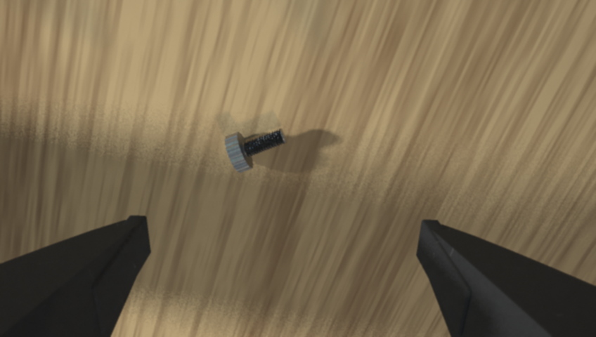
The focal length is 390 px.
Input: Guess how far the surface at (50, 219) is from the lens. I need it in millimeters. Digits only.
Output: 212
Input: What's the z-distance of the surface at (135, 97) from the camera? I need it in millimeters. Digits only.
Output: 190
Input: How far off is the bolt near (246, 149) from whoever took this picture? I need it in millimeters. Digits only.
Output: 186
